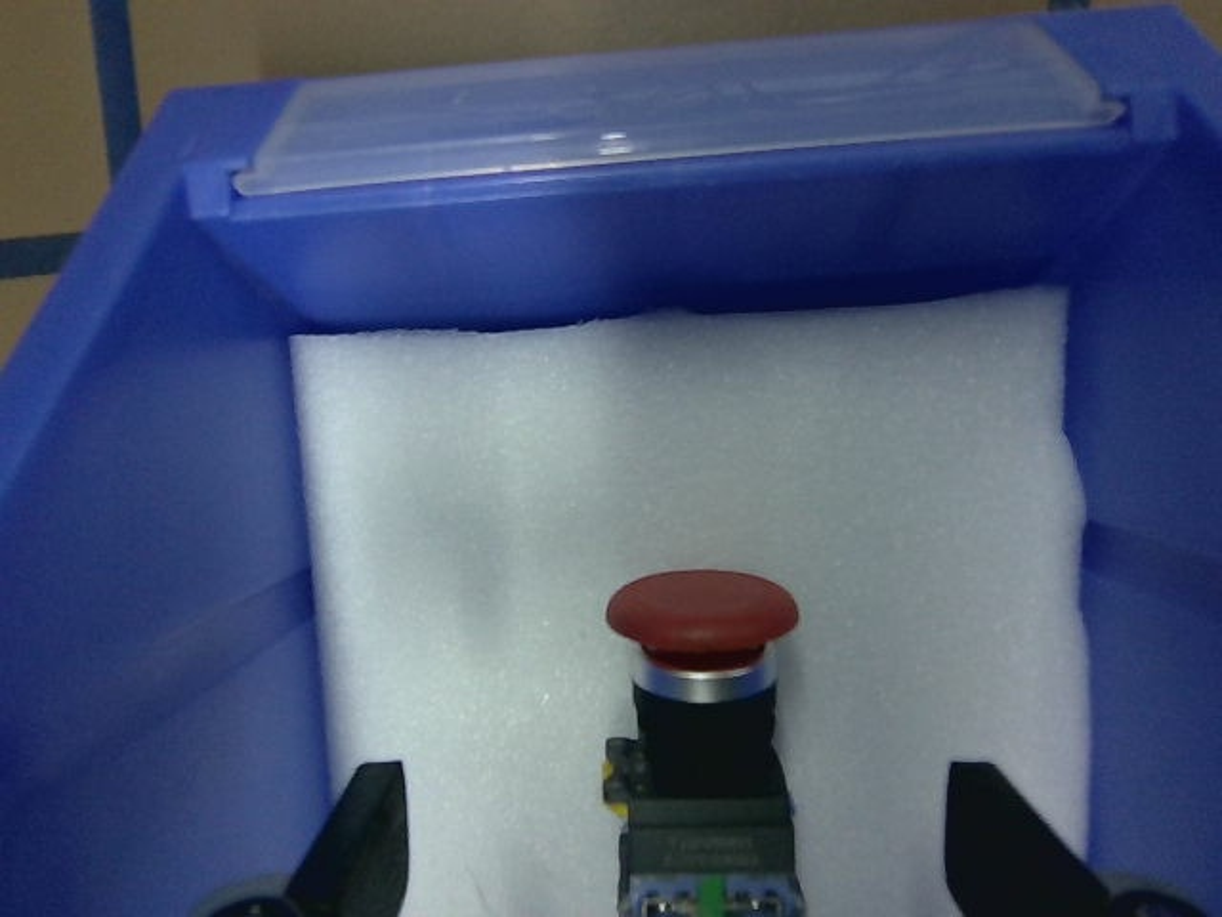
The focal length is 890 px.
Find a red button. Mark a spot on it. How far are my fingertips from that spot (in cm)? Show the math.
Where the fingertips would meet: at (684, 779), depth ~ 16.0 cm
Red button: at (684, 612), depth ~ 16.9 cm
Forward = object depth - fingertip depth = 16.9 - 16.0 = 0.9 cm
Right of the fingertips ~ 0.1 cm
Down from the fingertips ~ -2.9 cm
Distance = sqrt(forward**2 + right**2 + down**2) = sqrt(0.9**2 + 0.1**2 + (-2.9)**2) = 3.0 cm
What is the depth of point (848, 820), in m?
0.20
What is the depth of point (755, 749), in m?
0.18
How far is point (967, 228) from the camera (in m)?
0.17
